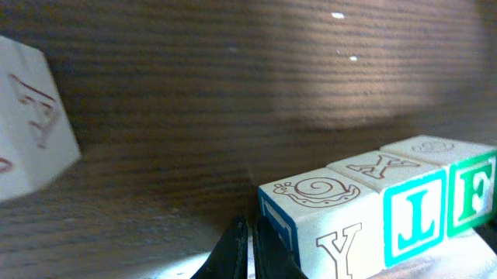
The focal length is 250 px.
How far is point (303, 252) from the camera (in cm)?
7.2
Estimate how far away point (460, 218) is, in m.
0.093
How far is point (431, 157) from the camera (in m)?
0.093
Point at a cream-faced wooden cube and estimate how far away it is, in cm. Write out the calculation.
Location: (321, 209)
Edges: (275, 228), (380, 220)
Span in pixels = √((380 - 275)² + (228 - 220)²) = 105 px
Actual span ≈ 3.3 cm
Depth = focal length · actual span / span in pixels = 250 · 3.3 / 105 = 7.9 cm
